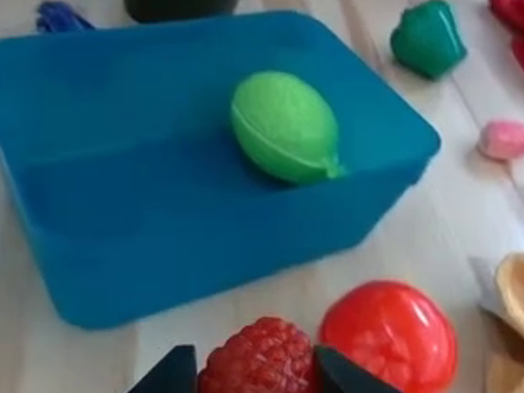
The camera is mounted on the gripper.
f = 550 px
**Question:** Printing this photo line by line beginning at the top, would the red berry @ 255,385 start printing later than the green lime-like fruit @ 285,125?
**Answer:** yes

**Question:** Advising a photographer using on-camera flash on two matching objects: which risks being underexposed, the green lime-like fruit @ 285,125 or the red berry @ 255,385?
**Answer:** the green lime-like fruit

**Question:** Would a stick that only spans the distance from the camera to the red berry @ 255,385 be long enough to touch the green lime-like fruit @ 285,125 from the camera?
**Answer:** no

